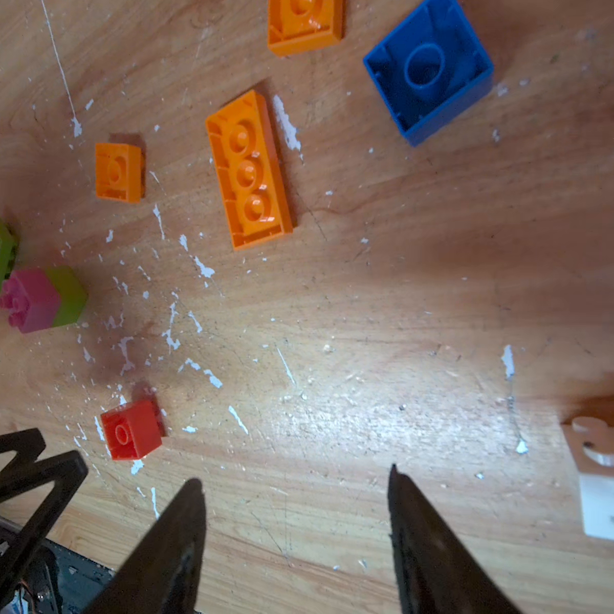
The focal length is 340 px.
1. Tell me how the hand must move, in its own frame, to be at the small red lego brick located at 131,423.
left 0.113 meters, down 0.085 meters and forward 0.108 meters
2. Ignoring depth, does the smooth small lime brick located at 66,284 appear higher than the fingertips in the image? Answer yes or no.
yes
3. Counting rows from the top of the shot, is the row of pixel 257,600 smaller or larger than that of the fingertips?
larger
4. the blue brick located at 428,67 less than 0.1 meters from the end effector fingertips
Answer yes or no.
no
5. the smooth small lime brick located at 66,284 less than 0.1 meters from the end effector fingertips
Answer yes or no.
no
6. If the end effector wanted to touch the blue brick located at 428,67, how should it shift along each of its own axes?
right 0.046 meters, up 0.102 meters and forward 0.083 meters
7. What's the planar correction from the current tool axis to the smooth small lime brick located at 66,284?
left 0.181 meters and down 0.022 meters
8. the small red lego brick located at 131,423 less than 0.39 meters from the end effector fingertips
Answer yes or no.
yes
